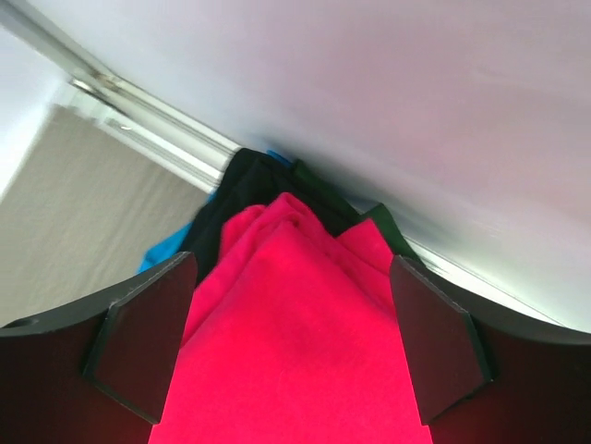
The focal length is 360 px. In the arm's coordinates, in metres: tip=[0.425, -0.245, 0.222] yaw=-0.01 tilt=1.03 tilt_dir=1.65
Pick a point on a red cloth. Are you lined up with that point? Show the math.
Red cloth: pixel (292, 353)
Spot straight below the gripper: (312, 269)
Error right in the image ≈ -0.014 m
Error up in the image ≈ -0.056 m
Image right, in the arm's axes = (cos(yaw), sin(yaw)) = (cos(-0.01), sin(-0.01)) = (1.000, -0.010)
Image up, in the arm's axes = (-sin(yaw), cos(yaw)) = (0.010, 1.000)
Move = error right * image right + error up * image up = -0.014 * (1.000, -0.010) + (-0.056) * (0.010, 1.000) = (-0.015, -0.056) m
New position = tip + move = (0.425, -0.245) + (-0.015, -0.056) = (0.410, -0.301) m
Distance to move = sqrt((-0.015)^2 + (-0.056)^2) = 0.058 m
Lined up (within 0.02 m)? 0.058 >= 0.02, so no
